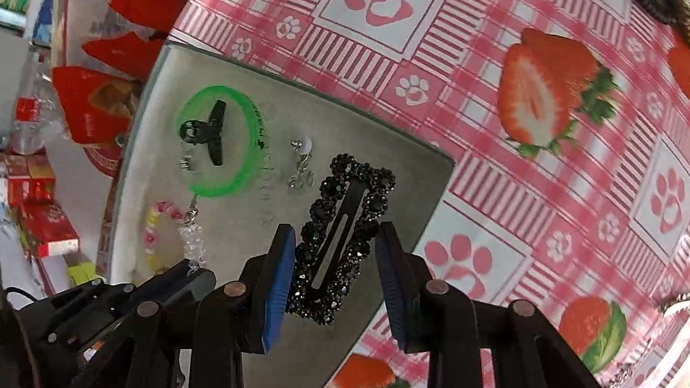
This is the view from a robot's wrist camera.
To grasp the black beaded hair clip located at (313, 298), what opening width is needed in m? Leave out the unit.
0.030
